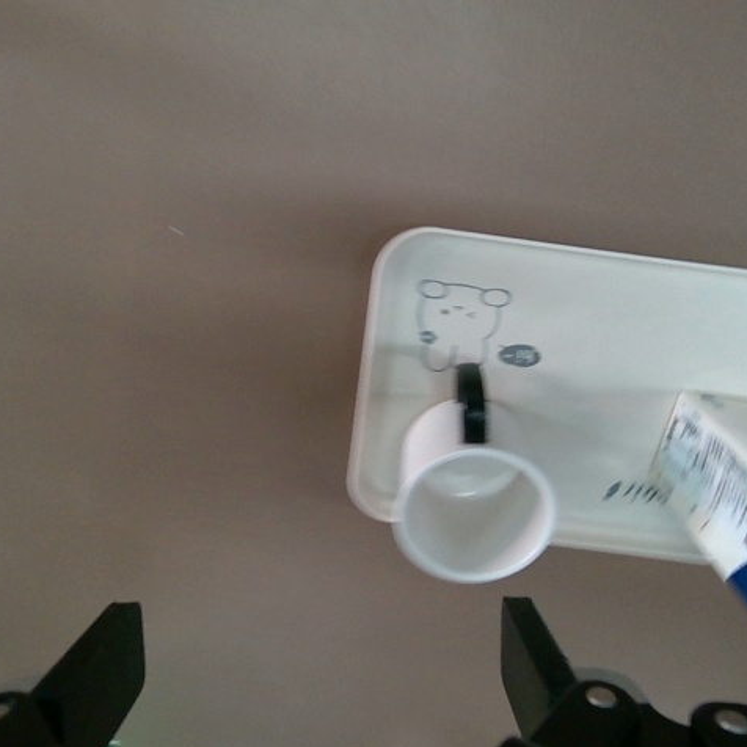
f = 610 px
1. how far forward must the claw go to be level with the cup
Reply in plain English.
The cup is 0.268 metres ahead.
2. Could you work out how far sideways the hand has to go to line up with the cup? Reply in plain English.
Should be 0.090 metres to the right.
